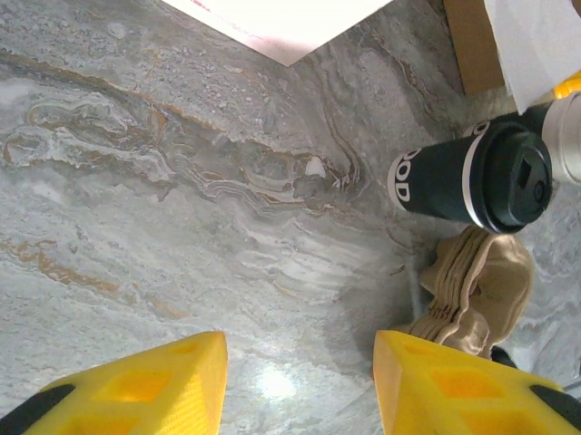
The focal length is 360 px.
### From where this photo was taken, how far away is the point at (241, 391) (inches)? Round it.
about 12 inches

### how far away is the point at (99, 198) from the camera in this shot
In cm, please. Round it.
about 24 centimetres

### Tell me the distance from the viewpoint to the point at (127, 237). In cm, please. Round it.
about 25 centimetres

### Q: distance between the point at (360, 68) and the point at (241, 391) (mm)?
about 310 millimetres

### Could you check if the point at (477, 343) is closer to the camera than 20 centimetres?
no

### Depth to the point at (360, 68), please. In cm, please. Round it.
about 34 centimetres

